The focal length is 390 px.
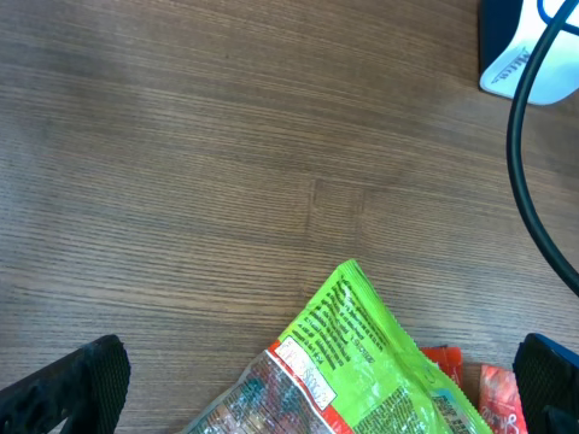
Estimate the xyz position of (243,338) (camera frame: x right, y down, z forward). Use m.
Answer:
(-0.028, 0.073, 0.240)

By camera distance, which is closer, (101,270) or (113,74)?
(101,270)

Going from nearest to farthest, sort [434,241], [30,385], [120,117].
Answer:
[30,385] < [120,117] < [434,241]

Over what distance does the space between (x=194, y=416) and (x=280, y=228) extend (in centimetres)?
12.0

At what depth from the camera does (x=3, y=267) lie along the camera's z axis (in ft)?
0.724

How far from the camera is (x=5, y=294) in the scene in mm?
218

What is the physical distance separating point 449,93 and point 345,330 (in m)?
0.215

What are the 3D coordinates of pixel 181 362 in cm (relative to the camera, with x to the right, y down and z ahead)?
(-6.1, 8.3, 23.0)

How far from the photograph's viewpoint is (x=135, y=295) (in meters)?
0.232

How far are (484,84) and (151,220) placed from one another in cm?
28.3

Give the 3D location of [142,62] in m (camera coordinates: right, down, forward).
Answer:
(-0.094, -0.100, 0.261)

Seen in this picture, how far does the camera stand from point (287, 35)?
11.43 inches

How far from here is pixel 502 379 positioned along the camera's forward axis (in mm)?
255

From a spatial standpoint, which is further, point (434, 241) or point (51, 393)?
point (434, 241)

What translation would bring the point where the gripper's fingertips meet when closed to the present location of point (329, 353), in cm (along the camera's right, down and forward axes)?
(1.6, 4.5, 12.8)

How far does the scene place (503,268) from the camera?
0.960 feet

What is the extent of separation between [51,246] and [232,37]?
0.580ft

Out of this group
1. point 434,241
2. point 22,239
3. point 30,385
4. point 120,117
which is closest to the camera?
point 30,385

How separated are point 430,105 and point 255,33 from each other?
146 mm

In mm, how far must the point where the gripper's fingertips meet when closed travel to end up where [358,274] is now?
140

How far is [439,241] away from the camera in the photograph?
0.284m

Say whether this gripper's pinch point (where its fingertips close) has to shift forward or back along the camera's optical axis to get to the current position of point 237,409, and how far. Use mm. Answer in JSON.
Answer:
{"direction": "forward", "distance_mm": 114}

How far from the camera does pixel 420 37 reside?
0.319m

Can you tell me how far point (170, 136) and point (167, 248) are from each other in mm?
71

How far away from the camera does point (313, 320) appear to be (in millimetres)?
226

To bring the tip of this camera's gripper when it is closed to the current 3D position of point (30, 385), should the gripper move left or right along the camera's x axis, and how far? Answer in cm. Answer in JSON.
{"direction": "left", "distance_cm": 5.3}

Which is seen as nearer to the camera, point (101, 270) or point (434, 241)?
point (101, 270)
